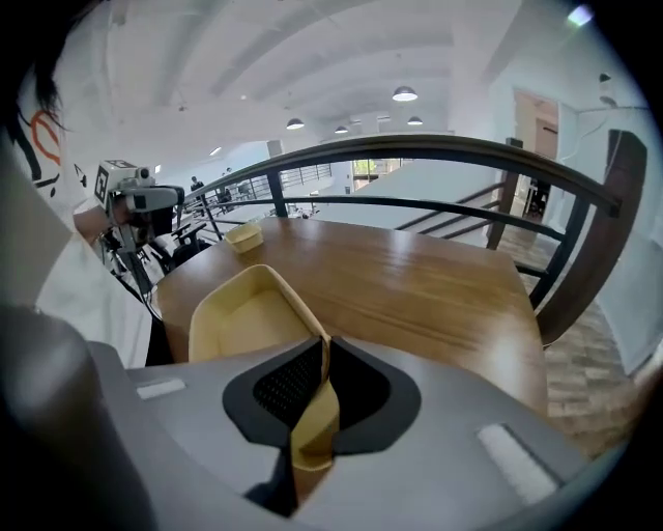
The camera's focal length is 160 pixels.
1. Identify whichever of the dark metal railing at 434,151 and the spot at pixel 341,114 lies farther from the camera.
The spot at pixel 341,114.
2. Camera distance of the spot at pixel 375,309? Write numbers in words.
Twenty-four centimetres.
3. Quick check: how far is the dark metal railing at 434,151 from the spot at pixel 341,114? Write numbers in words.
Six hundred forty-seven centimetres.
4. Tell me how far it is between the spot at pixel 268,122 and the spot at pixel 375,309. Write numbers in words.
Six hundred thirty-one centimetres.
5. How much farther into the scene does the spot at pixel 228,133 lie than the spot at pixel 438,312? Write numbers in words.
Three hundred twenty-three centimetres.
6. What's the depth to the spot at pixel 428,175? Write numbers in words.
One hundred fifty-four centimetres.
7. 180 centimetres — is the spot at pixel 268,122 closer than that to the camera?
No.
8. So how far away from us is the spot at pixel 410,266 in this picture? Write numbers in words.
Thirty-one centimetres.
